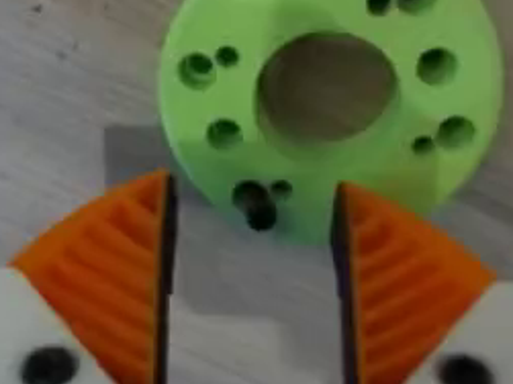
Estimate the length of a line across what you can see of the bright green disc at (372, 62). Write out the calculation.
Physical size ~ 8.9 cm
Opposite edges: (161, 118), (495, 31)
Size in the image = sqrt((495 - 161)**2 + (118 - 31)**2) = 345 px
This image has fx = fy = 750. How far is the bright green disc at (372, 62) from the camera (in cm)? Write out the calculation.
Distance = focal length * physical size / size in the image = 750 * 8.9 / 345 = 19.3 cm
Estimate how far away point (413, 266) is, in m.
0.175
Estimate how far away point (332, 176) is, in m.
0.205
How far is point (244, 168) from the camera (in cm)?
20.6
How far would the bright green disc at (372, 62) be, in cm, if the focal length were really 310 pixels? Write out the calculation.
Distance = focal length * physical size / size in the image = 310 * 8.9 / 345 = 8.0 cm
